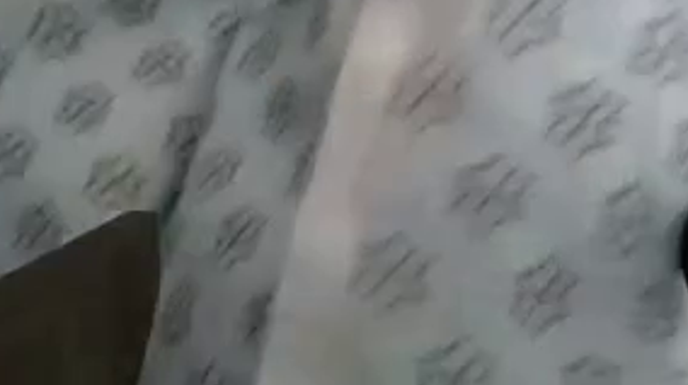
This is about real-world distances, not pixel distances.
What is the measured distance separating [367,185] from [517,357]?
0.099 feet

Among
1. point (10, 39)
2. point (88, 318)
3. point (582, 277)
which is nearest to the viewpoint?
point (88, 318)

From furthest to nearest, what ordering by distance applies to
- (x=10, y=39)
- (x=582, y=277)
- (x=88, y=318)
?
(x=10, y=39) > (x=582, y=277) > (x=88, y=318)

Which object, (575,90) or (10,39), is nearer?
(575,90)

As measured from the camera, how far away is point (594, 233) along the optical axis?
10.7 cm

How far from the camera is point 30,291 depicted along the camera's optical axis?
8.2 cm

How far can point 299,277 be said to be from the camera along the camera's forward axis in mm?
103

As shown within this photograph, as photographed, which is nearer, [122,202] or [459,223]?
[459,223]

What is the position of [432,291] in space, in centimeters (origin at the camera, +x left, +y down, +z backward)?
(-1.2, 1.3, -10.4)

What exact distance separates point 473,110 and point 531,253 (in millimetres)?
20

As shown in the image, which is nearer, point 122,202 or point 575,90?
point 575,90

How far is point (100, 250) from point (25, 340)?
0.066 feet

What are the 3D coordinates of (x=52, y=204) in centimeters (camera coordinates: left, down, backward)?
(4.8, 0.2, -13.2)

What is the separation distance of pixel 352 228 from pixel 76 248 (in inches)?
1.33

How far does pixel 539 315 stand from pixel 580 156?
2.2 centimetres

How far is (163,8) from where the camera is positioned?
13.9 cm

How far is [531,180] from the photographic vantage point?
4.11 inches

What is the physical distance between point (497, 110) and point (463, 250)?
19 millimetres

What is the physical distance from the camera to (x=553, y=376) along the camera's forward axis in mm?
107

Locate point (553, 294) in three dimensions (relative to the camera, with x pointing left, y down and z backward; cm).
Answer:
(-2.8, 1.3, -10.6)

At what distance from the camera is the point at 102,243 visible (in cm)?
9.6

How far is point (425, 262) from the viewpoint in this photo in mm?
104

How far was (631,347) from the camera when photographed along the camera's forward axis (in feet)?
0.36
